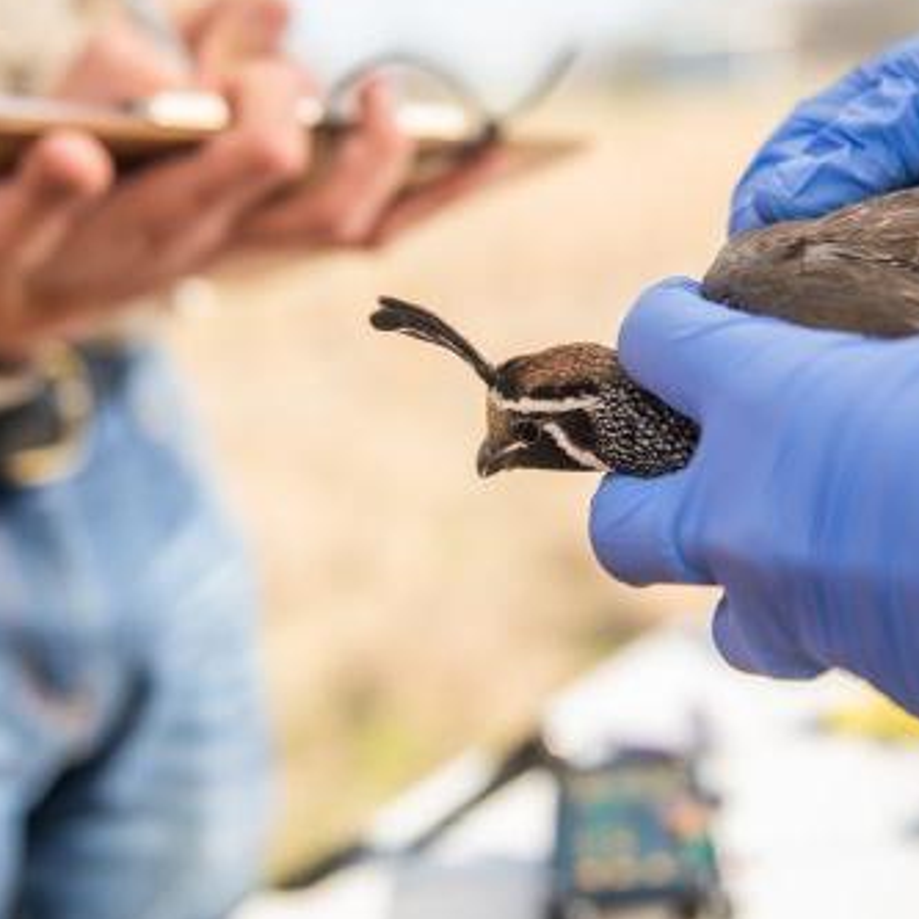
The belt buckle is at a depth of 76 cm.
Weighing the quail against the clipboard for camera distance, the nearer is the quail.
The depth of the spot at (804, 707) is 81 cm.
